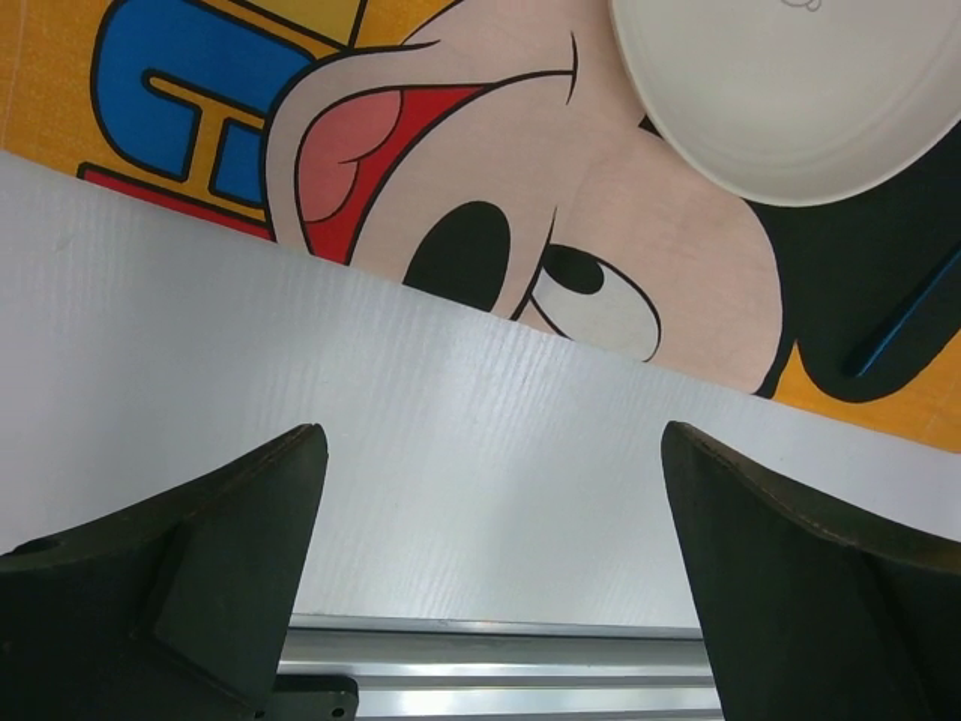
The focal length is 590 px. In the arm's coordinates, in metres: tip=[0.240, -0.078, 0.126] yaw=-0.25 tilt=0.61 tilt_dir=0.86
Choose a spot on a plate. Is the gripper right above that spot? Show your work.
Plate: pixel (796, 101)
Going straight down, the gripper lands at: (418, 324)
Gap right in the image ≈ 0.168 m
Gap up in the image ≈ 0.089 m
Image right, in the arm's axes = (cos(yaw), sin(yaw)) = (cos(-0.25), sin(-0.25)) = (0.969, -0.247)
Image up, in the arm's axes = (-sin(yaw), cos(yaw)) = (0.247, 0.969)
Move = gap right * image right + gap up * image up = 0.168 * (0.969, -0.247) + 0.089 * (0.247, 0.969) = (0.185, 0.045) m
Target = tip + move = (0.240, -0.078) + (0.185, 0.045) = (0.425, -0.033) m
Length of the move = sqrt(0.185^2 + 0.045^2) = 0.190 m
Lined up (within 0.02 m)? 0.190 >= 0.02, so no
